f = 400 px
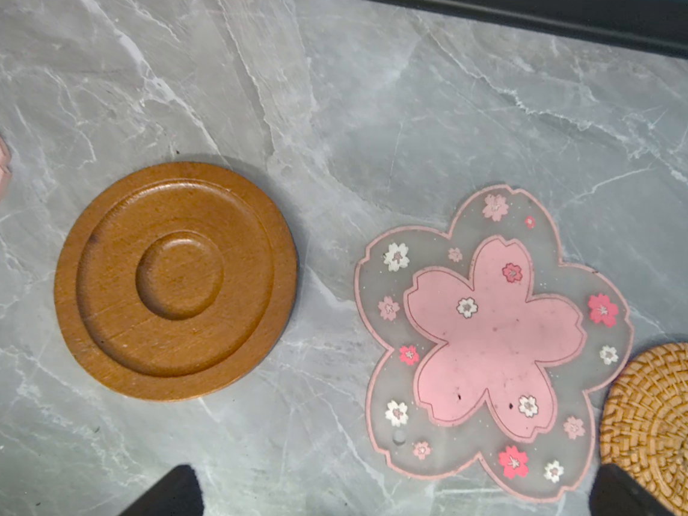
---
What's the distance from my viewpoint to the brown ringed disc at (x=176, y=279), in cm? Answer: 21.3 centimetres
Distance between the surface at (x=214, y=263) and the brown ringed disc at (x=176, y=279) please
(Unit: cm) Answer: 1.9 centimetres
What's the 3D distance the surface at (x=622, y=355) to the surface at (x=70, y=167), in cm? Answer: 30.7 centimetres
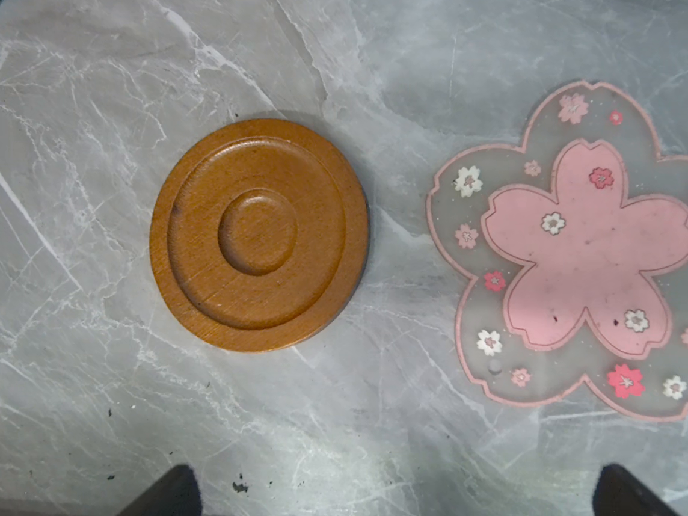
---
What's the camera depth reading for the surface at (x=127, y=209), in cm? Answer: 23.3 centimetres
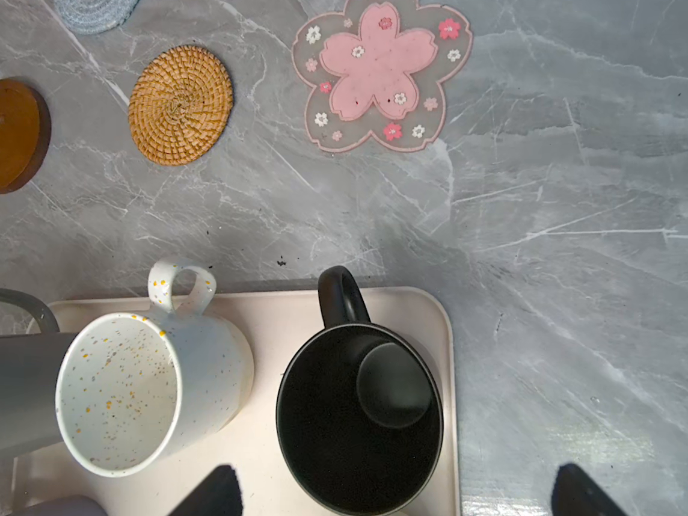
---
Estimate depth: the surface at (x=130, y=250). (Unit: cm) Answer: 39.6 centimetres
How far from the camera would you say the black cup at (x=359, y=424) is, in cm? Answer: 28.5 centimetres
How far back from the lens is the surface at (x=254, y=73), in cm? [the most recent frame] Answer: 37.7 centimetres
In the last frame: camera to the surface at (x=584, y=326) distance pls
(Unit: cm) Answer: 26.5 centimetres
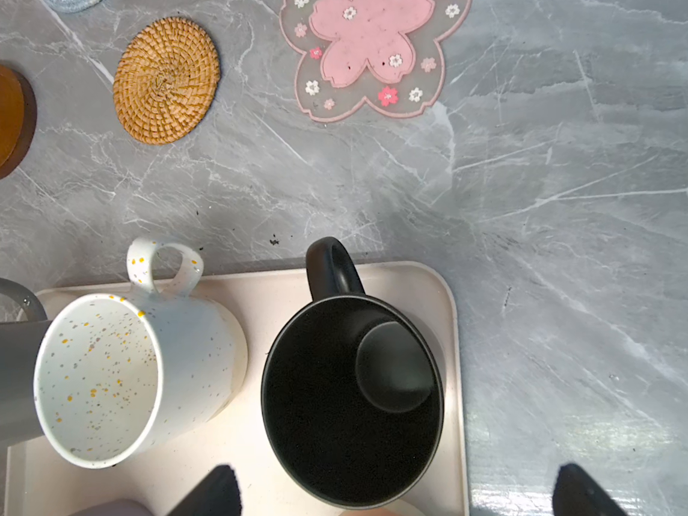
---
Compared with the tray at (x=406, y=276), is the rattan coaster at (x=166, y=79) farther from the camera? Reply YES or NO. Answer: YES
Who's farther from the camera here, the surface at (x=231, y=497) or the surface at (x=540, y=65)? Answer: the surface at (x=540, y=65)
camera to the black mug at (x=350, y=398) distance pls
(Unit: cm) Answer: 26.8 centimetres
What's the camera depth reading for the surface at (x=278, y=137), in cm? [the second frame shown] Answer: 20.9 centimetres
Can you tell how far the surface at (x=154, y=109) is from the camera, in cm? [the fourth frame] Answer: 37.5 centimetres
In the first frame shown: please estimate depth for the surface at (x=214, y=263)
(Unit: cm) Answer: 21.3 centimetres
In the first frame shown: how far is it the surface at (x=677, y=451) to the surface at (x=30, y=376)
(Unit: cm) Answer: 32.3 centimetres
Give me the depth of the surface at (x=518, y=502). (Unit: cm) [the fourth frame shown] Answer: 24.8 centimetres
